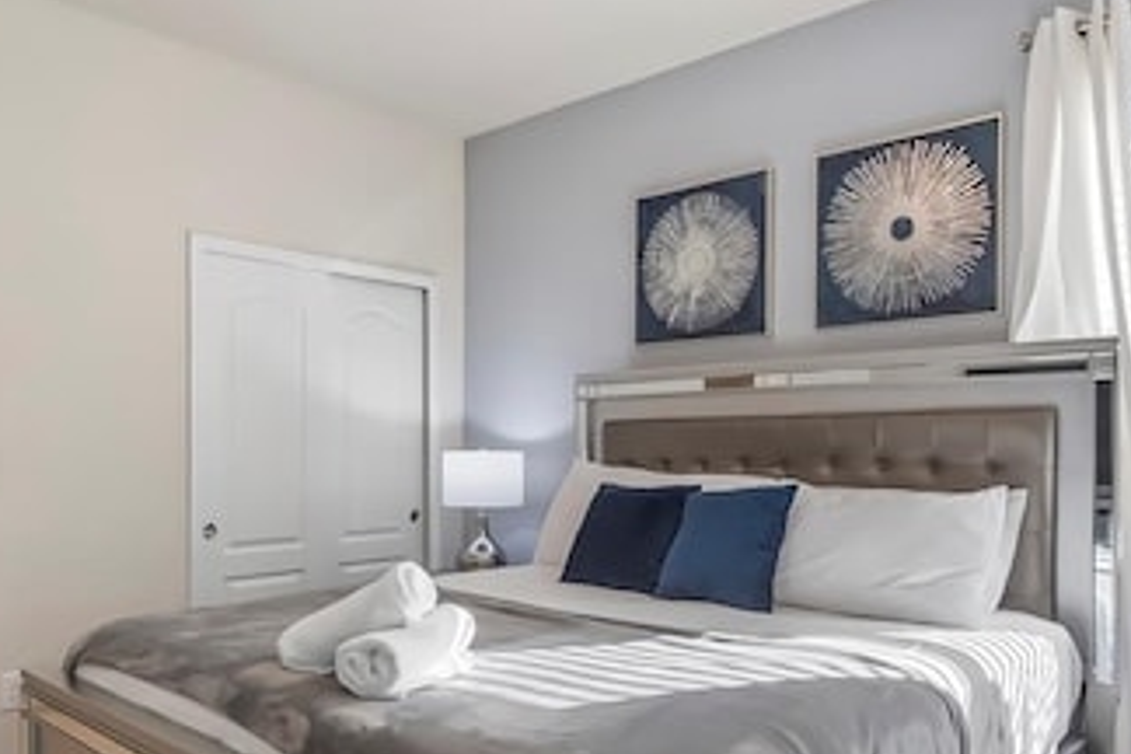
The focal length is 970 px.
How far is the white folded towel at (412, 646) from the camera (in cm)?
174.4
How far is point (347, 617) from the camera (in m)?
1.916
